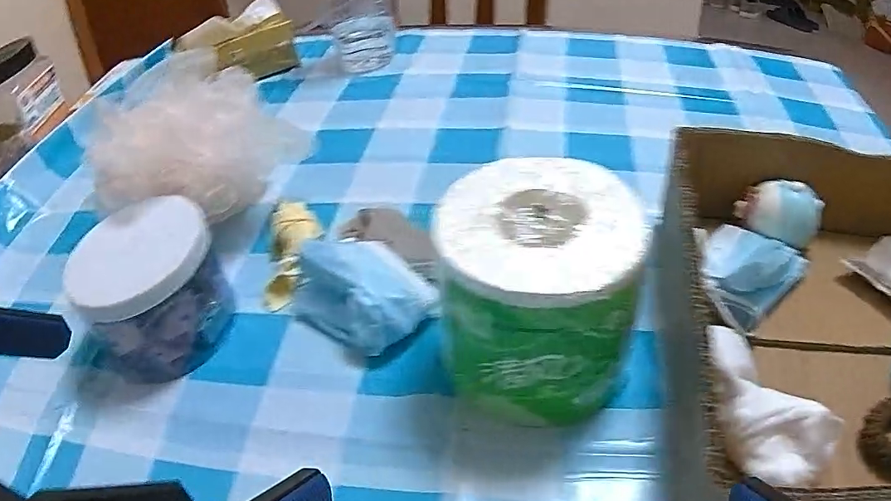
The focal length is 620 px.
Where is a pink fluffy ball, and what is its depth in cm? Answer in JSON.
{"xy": [181, 149], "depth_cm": 33.3}
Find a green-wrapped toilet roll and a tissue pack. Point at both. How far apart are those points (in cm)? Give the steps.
Green-wrapped toilet roll: at (542, 299), depth ≈ 24.1 cm
Tissue pack: at (255, 37), depth ≈ 54.9 cm
Gap in the image plane ≈ 42.1 cm
Depth gap = 54.9 - 24.1 = 30.8 cm
Straight-line distance = √(gap in the image plane² + depth gap²) = √(42.1² + 30.8²) = 52.2 cm
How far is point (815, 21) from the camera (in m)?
2.898
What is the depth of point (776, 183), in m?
0.366
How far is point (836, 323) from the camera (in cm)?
34.2
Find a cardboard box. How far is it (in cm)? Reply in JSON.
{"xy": [844, 158], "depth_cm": 36.4}
